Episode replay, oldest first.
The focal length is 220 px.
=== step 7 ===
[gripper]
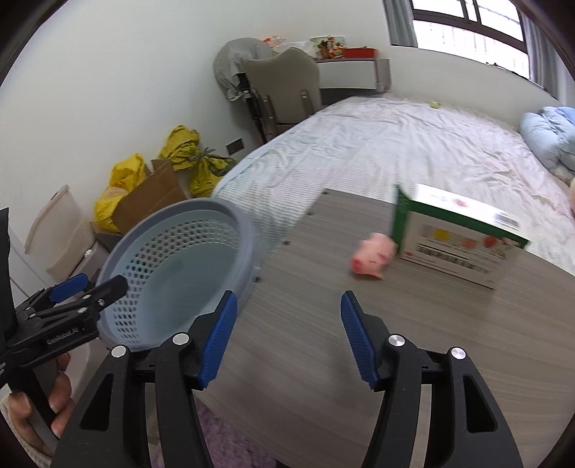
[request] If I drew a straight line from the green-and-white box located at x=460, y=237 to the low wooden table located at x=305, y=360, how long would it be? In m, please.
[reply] About 0.173 m
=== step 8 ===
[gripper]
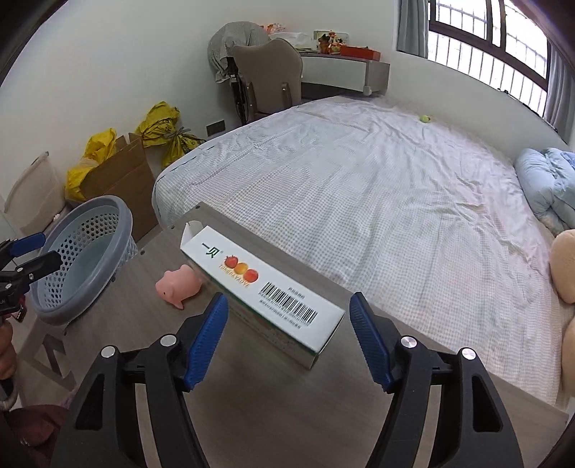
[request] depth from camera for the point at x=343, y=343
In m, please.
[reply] About 0.182 m
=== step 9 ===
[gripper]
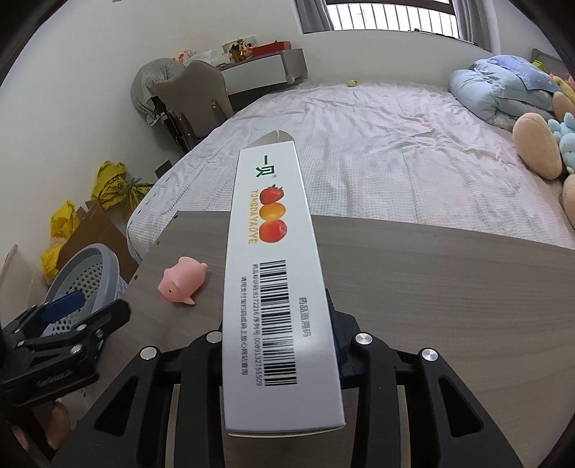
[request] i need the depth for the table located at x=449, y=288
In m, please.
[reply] About 0.143 m
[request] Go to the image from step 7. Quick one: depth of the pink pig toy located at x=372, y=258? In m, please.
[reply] About 0.191 m
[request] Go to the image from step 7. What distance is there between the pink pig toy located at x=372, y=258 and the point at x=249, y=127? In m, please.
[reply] About 1.739 m
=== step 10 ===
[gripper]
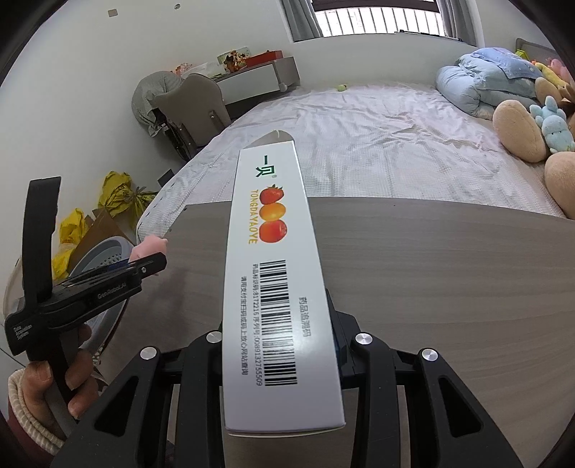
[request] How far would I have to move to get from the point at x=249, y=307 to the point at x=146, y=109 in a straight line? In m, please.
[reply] About 1.575 m
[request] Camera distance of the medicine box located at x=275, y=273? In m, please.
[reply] About 0.086 m
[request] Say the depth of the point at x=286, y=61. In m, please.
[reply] About 1.075 m
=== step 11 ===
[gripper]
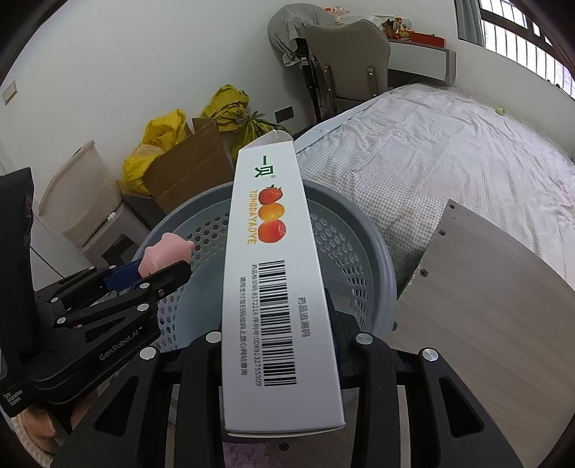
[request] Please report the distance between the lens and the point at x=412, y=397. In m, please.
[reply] About 0.059 m
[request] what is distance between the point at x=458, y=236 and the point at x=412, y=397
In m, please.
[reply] About 0.193 m
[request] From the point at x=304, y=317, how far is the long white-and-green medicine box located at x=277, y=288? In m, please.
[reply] About 0.015 m
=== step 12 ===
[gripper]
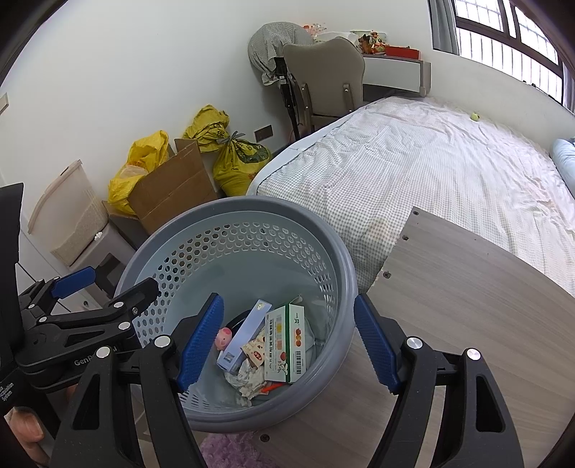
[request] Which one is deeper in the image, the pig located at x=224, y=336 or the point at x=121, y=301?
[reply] The pig located at x=224, y=336
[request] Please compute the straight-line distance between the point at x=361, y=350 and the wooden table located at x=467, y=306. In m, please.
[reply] About 0.118 m
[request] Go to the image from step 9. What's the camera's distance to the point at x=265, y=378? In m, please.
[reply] About 0.064 m
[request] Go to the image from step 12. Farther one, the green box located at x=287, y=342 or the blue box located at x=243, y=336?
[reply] The blue box
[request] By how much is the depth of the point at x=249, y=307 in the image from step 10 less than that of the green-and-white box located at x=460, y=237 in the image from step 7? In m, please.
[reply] 0.072 m
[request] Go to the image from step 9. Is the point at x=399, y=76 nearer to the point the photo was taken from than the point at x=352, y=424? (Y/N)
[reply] N
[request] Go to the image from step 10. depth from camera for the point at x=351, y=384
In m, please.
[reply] About 0.066 m
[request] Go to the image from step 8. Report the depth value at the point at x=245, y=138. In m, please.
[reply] About 0.664 m
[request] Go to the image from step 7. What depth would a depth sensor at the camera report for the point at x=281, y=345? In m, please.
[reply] About 0.183 m
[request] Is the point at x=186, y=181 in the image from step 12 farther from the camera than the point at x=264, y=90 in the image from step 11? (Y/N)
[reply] N
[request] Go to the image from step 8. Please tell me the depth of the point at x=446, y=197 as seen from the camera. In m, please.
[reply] About 0.464 m
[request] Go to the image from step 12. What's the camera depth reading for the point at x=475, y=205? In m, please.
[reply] About 0.356 m
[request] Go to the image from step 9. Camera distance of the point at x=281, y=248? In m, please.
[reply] About 0.093 m
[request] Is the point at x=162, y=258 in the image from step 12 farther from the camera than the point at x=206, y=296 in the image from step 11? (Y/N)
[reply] N
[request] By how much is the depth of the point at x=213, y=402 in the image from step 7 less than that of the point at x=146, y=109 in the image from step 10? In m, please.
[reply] 0.851 m
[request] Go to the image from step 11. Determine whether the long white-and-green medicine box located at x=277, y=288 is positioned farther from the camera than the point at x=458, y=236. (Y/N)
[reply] N
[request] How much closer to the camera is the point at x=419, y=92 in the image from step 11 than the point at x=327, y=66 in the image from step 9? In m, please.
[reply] 0.433 m
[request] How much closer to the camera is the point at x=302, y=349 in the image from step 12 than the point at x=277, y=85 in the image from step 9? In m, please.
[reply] 0.830 m
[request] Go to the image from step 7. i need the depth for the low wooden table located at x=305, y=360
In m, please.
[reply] About 0.170 m
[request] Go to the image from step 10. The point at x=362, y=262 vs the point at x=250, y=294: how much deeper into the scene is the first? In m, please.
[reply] About 0.115 m
